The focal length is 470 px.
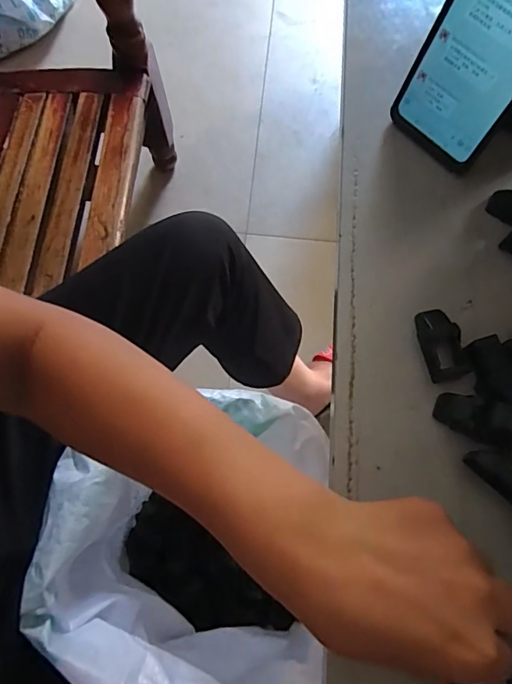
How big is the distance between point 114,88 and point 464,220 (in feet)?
2.003

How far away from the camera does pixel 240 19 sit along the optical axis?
1153mm

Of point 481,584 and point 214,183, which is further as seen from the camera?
point 214,183

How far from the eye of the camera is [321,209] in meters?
0.984

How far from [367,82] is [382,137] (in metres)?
0.057

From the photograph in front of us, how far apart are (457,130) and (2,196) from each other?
606 mm

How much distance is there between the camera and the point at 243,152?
103.4 cm

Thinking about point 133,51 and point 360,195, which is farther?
point 133,51

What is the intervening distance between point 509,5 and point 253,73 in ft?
3.137

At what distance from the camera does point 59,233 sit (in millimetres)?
645

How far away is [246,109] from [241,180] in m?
0.197

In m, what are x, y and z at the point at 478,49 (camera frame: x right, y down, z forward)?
(0.150, -0.197, 0.292)

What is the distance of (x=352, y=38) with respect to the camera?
398 mm

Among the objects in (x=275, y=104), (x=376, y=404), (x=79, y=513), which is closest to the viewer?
(x=376, y=404)

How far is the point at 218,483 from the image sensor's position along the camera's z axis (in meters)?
0.228

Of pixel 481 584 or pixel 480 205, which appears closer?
pixel 481 584

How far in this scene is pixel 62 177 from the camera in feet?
2.153

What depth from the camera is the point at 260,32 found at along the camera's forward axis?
1.139 meters

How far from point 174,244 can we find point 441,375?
30.4 cm

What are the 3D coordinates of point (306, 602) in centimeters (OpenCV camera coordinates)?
(2.3, 11.0, 20.7)

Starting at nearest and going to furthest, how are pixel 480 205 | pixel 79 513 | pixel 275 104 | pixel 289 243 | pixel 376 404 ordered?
pixel 376 404
pixel 480 205
pixel 79 513
pixel 289 243
pixel 275 104

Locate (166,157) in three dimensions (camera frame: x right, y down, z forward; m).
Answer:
(-0.188, -0.404, 0.991)

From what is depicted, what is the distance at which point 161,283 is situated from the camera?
1.628ft
